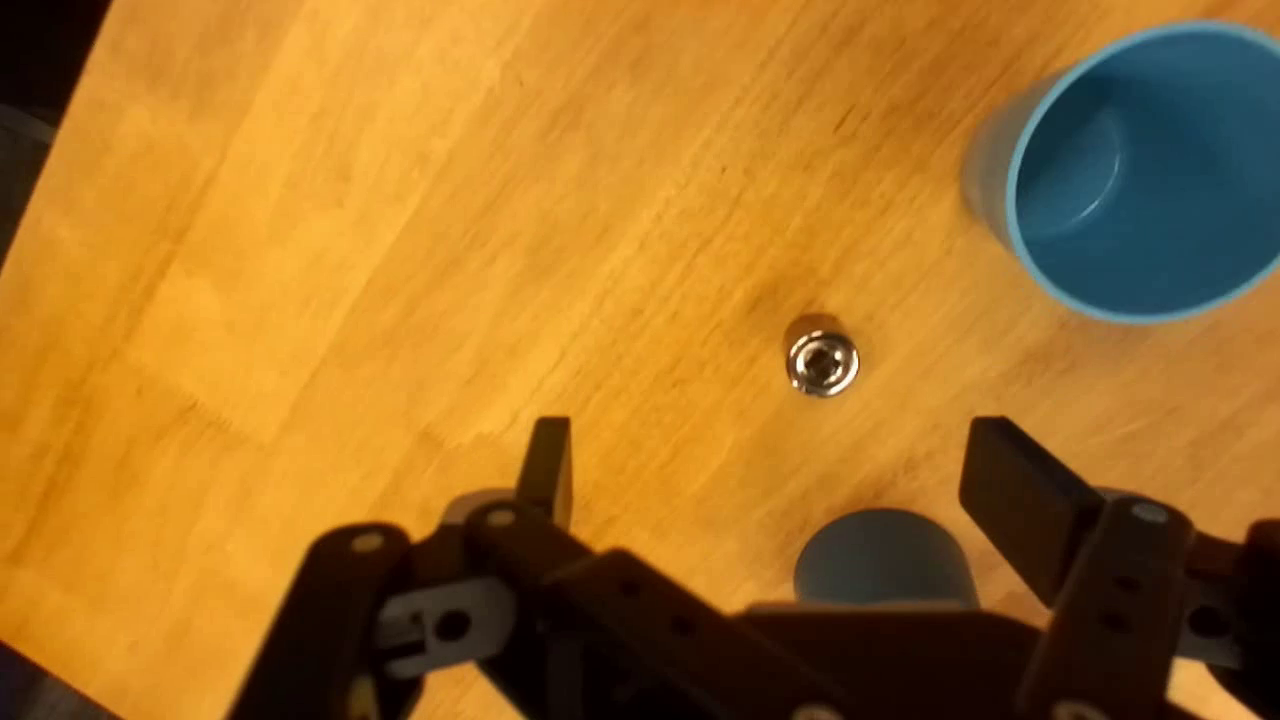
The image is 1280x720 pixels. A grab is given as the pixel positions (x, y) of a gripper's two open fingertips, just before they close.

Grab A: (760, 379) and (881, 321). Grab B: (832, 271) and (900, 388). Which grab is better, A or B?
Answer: A

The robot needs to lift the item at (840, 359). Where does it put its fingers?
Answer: [[760, 366], [880, 335]]

